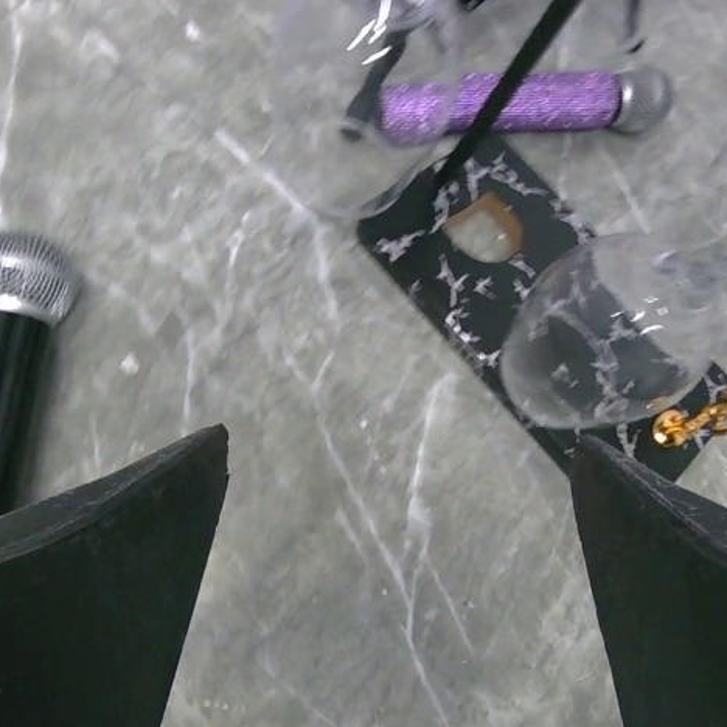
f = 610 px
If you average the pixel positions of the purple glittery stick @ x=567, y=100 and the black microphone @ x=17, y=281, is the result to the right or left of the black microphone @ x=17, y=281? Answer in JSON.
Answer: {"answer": "right"}
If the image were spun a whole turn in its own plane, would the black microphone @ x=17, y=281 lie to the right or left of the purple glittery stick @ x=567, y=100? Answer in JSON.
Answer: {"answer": "left"}
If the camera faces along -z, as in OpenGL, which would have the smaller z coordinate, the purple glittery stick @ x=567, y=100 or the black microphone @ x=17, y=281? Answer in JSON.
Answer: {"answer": "the purple glittery stick"}
